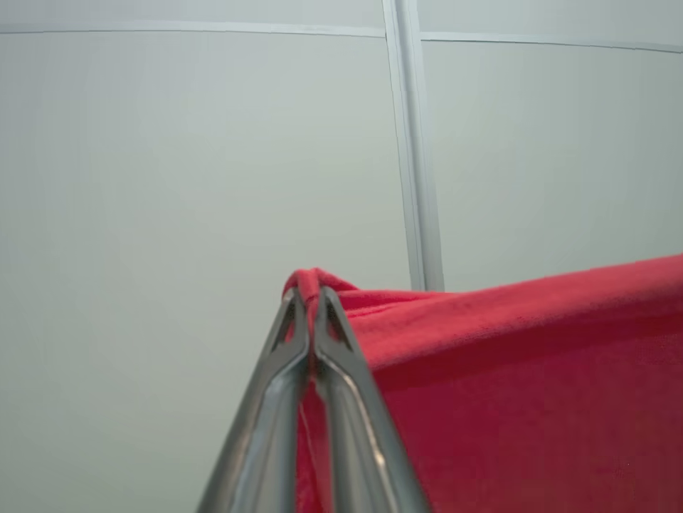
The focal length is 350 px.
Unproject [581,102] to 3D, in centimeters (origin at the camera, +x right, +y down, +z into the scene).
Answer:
(51.9, -33.2, 78.6)

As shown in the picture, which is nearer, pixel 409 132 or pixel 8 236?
pixel 8 236

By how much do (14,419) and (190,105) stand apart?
593 mm

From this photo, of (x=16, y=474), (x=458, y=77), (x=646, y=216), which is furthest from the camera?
(x=646, y=216)

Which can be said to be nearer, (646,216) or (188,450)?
(188,450)

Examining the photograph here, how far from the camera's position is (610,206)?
784 mm

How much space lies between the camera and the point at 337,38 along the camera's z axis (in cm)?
68.0

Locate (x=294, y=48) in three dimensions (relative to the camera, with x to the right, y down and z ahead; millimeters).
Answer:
(-88, -388, 659)

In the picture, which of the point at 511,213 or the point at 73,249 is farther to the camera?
the point at 511,213

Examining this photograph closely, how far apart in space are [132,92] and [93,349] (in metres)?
0.440

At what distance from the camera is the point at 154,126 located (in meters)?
0.586

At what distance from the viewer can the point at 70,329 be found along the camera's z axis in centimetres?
52.3

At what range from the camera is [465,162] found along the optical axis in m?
0.715

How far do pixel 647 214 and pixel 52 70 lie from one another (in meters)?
1.220

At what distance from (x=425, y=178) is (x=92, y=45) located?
64.0 cm

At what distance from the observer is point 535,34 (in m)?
0.772

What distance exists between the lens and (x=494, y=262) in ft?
2.354

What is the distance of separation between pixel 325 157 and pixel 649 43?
0.829 meters

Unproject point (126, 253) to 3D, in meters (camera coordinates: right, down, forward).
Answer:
(-0.357, -0.006, 0.556)

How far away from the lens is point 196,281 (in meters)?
0.581

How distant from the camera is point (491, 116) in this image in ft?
2.410

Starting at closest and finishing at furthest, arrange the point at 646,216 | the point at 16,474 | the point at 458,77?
1. the point at 16,474
2. the point at 458,77
3. the point at 646,216

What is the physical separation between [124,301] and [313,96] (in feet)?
1.621
